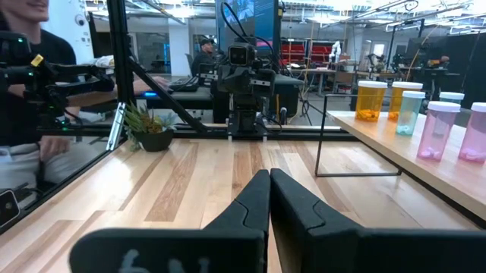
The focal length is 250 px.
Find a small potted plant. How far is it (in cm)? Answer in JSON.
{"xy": [150, 128], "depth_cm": 64.1}
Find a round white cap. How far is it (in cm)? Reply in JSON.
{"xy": [372, 86], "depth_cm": 46.7}
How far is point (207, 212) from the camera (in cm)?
38.8
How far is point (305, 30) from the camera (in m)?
3.677
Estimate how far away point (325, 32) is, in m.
3.704
